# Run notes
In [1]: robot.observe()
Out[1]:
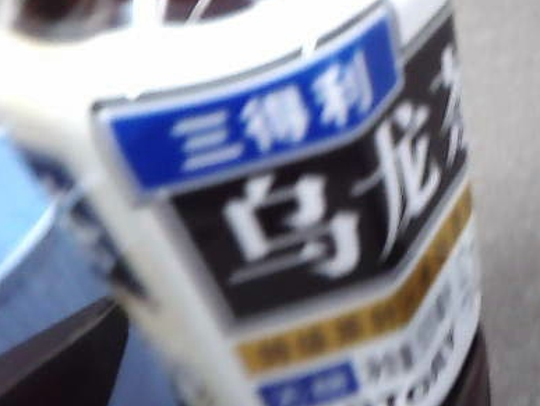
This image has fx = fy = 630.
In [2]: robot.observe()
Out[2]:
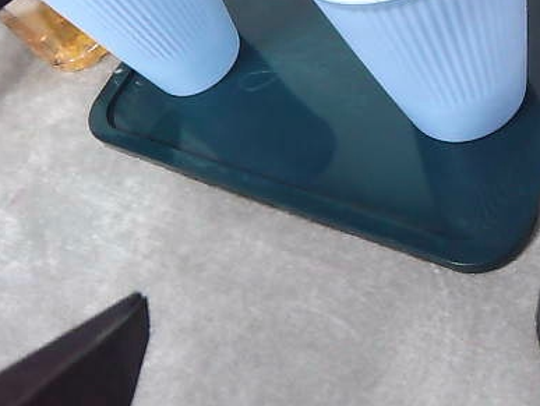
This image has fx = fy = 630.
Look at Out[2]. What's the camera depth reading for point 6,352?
Point 6,352 appears at a camera distance of 34.3 cm.
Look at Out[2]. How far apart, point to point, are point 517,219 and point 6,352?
The actual distance between point 517,219 and point 6,352 is close to 26.0 cm.
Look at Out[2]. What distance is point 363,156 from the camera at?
From the look of it, point 363,156 is 29.3 cm from the camera.
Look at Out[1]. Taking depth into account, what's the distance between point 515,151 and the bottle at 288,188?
In the real scene, point 515,151 and the bottle at 288,188 are separated by 24.7 cm, point to point.
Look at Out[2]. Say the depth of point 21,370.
The camera's distance to point 21,370 comes out to 9.8 cm.
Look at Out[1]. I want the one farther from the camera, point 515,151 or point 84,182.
Measured from the camera, the farther of point 515,151 and point 84,182 is point 515,151.
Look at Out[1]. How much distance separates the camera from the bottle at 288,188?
Seen from the camera, the bottle at 288,188 lies at a depth of 7.1 cm.
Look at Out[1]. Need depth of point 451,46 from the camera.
The estimated depth of point 451,46 from the camera is 8.1 cm.
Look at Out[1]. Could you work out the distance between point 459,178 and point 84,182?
distance from point 459,178 to point 84,182 is roughly 5.3 cm
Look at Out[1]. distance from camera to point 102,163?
Point 102,163 sits 6.9 cm from the camera.
